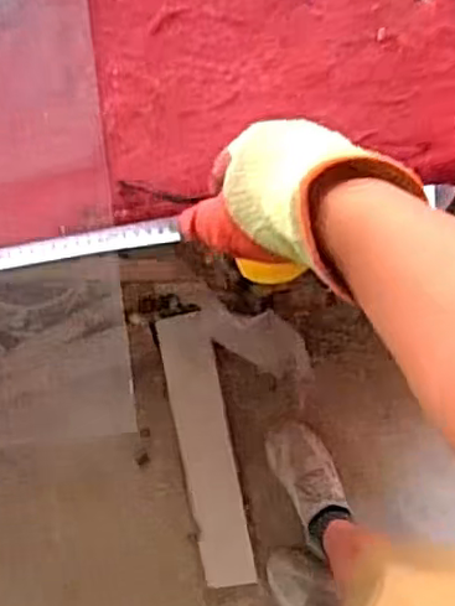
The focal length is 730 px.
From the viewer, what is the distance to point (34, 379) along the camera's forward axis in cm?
151.4

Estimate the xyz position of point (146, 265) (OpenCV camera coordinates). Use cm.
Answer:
(-15.0, -6.4, 138.9)

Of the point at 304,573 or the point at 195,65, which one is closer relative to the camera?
the point at 195,65

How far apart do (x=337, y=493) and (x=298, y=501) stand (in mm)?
72

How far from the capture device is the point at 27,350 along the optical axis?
1489 mm

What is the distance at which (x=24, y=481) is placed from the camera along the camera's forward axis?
155.2 cm

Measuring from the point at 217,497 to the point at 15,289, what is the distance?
1.862 ft

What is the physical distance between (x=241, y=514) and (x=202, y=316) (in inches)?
15.38

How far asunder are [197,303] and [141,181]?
78.5cm

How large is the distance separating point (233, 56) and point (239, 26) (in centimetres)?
2.1

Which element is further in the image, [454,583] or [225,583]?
[225,583]

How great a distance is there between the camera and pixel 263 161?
0.492 metres

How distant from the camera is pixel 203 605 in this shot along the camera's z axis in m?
1.398

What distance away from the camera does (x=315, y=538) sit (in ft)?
4.132

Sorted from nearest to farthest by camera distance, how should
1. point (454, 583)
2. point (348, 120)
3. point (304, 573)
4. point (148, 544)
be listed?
point (348, 120), point (454, 583), point (304, 573), point (148, 544)

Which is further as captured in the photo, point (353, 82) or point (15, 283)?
point (15, 283)

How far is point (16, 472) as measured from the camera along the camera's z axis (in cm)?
155.3

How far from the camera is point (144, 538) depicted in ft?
4.848

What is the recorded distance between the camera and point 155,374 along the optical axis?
1448 millimetres

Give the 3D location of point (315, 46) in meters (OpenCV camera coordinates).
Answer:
(0.065, -0.189, 0.612)

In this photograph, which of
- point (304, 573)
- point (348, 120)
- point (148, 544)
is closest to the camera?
point (348, 120)

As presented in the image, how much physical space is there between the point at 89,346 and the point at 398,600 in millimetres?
950

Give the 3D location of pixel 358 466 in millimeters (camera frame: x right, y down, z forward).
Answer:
(246, 304, 1341)
